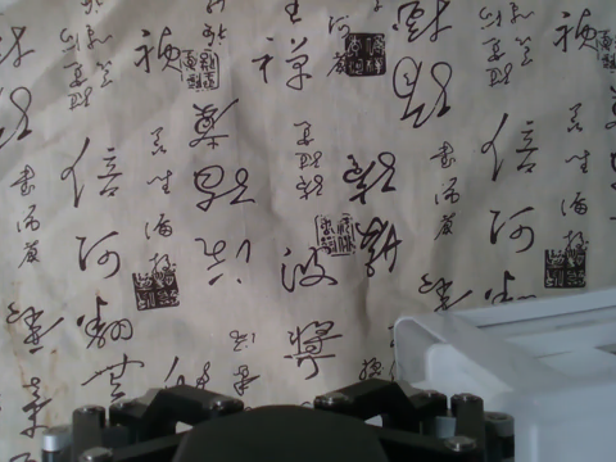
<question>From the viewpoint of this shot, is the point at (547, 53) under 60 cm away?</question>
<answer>yes</answer>
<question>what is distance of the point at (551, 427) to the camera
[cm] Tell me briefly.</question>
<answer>The point at (551, 427) lies at roughly 23.1 cm from the camera.</answer>
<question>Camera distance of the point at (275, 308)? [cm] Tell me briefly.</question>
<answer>From the viewpoint of this photo, the point at (275, 308) is 41.3 cm away.</answer>
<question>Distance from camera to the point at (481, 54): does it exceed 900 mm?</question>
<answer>no</answer>
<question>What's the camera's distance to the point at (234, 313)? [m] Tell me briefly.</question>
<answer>The z-distance from the camera to the point at (234, 313) is 0.415 m.</answer>
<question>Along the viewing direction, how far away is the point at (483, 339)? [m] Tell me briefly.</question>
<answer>In this image, the depth of the point at (483, 339) is roughly 0.341 m.</answer>
